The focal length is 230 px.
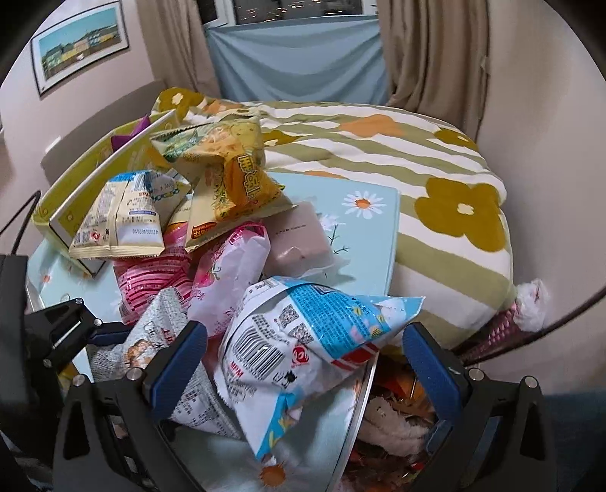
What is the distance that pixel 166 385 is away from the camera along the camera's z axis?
0.07 m

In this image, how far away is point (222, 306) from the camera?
0.508 ft

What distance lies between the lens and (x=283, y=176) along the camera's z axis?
1.100ft

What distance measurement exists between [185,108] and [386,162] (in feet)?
3.57

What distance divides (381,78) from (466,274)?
1.33 m

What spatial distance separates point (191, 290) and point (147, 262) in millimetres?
49

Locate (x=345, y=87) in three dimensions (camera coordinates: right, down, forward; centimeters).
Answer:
(27.3, -110.4, 119.1)

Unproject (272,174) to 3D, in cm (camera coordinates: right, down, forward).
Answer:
(-4.9, -13.1, 34.6)

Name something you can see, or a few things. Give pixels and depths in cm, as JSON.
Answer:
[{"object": "blue-white packet", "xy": [303, 333], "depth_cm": 11.0}]

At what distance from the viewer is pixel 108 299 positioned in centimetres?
22.8

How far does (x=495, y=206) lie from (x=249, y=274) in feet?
2.15

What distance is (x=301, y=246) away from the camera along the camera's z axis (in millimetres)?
208

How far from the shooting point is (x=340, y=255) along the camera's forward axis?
23.4 centimetres

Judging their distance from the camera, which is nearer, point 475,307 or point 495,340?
point 475,307

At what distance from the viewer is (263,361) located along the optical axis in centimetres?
10.5

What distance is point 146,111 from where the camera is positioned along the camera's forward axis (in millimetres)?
1093

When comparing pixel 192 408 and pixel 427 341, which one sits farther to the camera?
pixel 192 408
